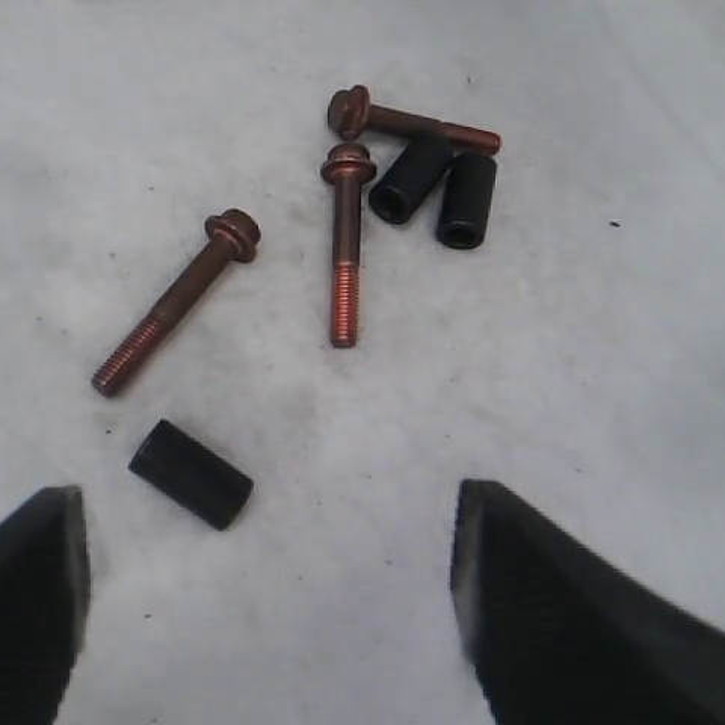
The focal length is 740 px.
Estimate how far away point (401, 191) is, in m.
0.264
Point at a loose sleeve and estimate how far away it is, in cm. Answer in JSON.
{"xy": [192, 473], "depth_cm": 21.0}
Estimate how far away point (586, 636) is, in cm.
7.6
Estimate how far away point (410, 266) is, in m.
0.273
